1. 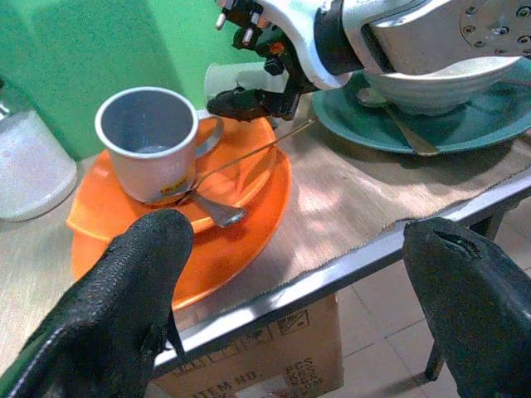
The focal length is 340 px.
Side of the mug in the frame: left.
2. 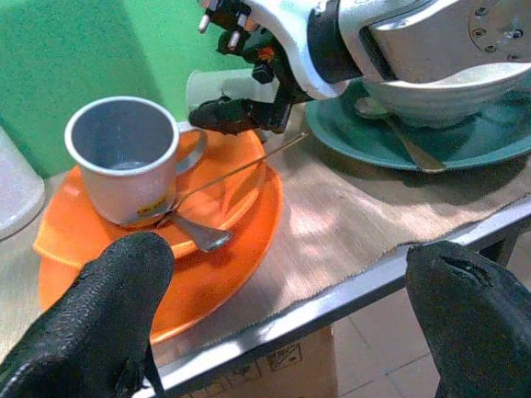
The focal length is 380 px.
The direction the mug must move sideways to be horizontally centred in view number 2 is right.
